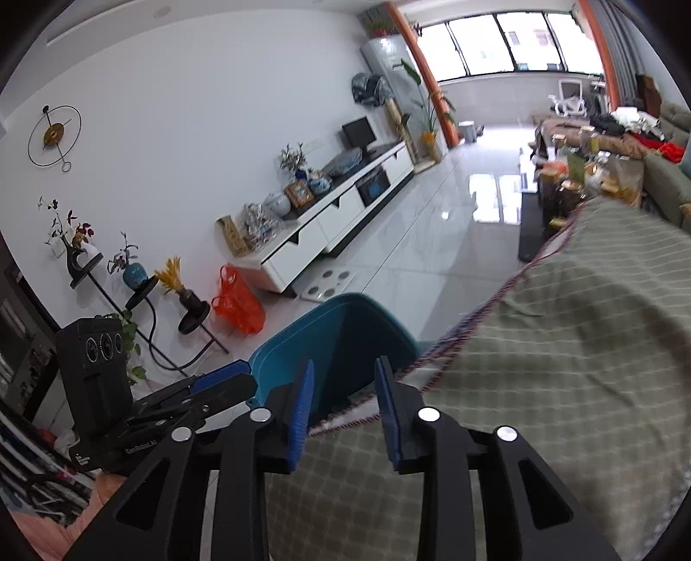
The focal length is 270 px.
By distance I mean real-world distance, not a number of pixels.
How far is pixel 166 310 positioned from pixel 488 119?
466.0 centimetres

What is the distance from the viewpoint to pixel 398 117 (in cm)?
237.8

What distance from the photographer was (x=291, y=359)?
368mm

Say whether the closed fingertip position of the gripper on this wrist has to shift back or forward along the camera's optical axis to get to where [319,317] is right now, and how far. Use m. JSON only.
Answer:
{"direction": "forward", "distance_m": 0.230}

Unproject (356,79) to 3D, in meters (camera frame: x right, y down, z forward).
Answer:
(0.165, -2.329, 2.125)

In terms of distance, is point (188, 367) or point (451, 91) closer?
point (188, 367)

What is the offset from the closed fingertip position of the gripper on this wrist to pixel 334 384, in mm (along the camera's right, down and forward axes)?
(-13, 106, 288)

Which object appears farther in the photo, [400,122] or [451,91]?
[451,91]

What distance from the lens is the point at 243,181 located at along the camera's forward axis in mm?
1553

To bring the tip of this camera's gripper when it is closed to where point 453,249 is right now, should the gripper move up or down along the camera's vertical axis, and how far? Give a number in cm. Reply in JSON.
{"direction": "up", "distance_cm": 31.5}

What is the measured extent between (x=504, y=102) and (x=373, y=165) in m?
2.937

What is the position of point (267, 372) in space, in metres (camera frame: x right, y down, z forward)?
(-0.101, 0.103, 0.348)

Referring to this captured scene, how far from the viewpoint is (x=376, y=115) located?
96.05 inches

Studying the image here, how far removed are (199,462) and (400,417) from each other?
0.065 meters

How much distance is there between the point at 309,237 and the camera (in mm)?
1646

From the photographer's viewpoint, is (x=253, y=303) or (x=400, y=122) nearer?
(x=253, y=303)

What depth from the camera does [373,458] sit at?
4.97 inches

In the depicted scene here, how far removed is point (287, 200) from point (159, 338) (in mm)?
1201

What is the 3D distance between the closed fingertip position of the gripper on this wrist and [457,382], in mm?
68

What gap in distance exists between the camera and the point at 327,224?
1732mm

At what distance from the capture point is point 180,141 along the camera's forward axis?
1173 mm

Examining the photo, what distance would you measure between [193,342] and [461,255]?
1.625 meters

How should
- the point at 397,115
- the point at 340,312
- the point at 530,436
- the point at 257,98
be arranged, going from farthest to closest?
the point at 397,115 > the point at 257,98 > the point at 340,312 > the point at 530,436

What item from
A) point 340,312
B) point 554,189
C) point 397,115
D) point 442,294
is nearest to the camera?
point 340,312

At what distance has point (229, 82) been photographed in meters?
1.285

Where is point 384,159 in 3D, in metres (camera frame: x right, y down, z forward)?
(0.378, -1.209, 2.092)

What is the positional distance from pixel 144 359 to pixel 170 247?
64.7 cm
